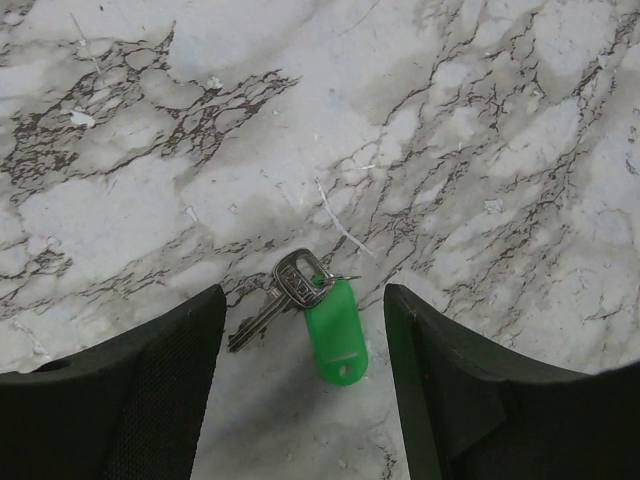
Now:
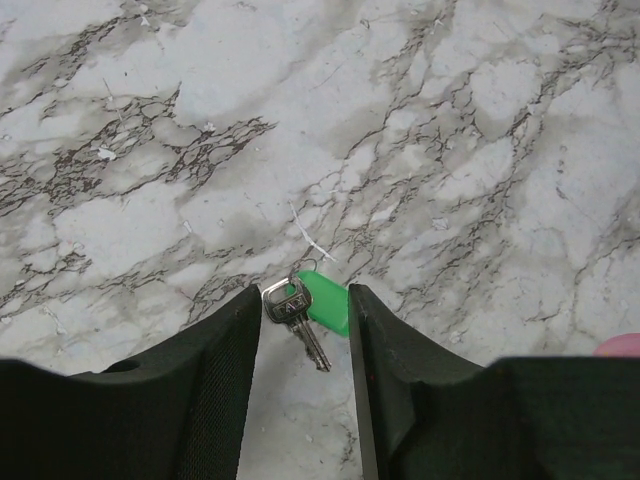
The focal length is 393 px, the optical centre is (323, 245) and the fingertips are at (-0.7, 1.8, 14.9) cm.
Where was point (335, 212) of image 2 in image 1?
[372, 193]
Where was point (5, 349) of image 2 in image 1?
out of view
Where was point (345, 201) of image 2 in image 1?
[384, 179]
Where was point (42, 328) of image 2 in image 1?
[15, 347]
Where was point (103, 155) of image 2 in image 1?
[78, 121]
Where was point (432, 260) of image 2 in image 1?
[484, 251]
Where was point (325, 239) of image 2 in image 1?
[360, 227]
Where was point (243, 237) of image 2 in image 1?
[261, 226]
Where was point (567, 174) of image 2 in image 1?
[638, 144]
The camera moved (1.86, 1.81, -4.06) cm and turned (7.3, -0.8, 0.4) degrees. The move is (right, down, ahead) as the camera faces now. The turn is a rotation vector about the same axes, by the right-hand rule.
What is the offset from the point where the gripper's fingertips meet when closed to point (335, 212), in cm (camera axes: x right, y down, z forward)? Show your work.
In image 1: (372, 193)
Lens distortion: small
Corrected for the turn = (372, 193) rotated by (-7.3, 0.8, -0.4) degrees = (377, 243)
Disparity in x = 377 - 335 = 42 px
Pixels from centre = 377 - 323 = 54 px
Depth = (focal length × move right - pixels from centre × move ahead) / disparity = (393 × 1.86 - 54 × (-4.06)) / 42 = (730.98 - (-219.24)) / 42 = 950.22 / 42 = 22.6 cm
Right of the camera = (x - centre x) × depth / focal length = (335 - 323) × 22.6 / 393 = 0.7 cm
Down from the camera = (y - centre y) × depth / focal length = (212 - 245) × 22.6 / 393 = -1.9 cm
From the fingertips = (right, down, depth) - fingertips = (0.7, -1.9, 22.6) - (-0.7, 1.8, 14.9) = (1.4, -3.7, 7.7) cm
Between the fingers? no
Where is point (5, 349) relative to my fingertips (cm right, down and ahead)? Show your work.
In image 1: out of view, so can't triangulate
Estimated depth ≈ 17.3 cm
Right of the camera ≈ -14.2 cm
Down from the camera ≈ 4.6 cm
From the fingertips = (right, down, depth) - fingertips = (-14.2, 4.6, 17.3) - (-0.7, 1.8, 14.9) = (-13.5, 2.8, 2.4) cm
Between the fingers? no
